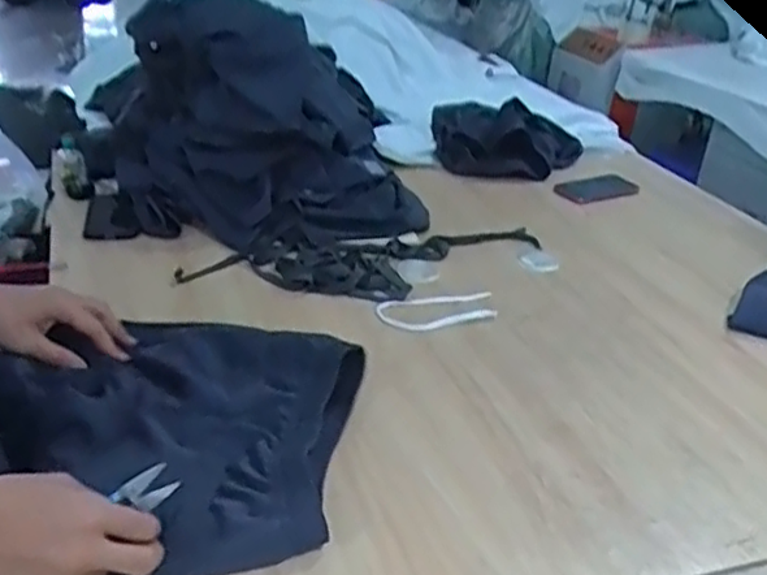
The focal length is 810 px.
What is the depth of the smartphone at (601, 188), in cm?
150.0
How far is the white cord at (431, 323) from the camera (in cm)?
107.1
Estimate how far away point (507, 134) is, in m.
1.556
